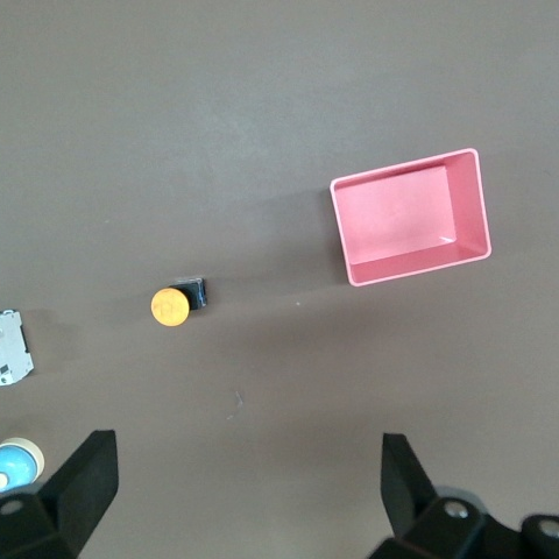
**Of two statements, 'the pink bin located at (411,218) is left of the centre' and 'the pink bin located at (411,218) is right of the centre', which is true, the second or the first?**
the second

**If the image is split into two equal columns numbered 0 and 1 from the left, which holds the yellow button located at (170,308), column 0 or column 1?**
column 0

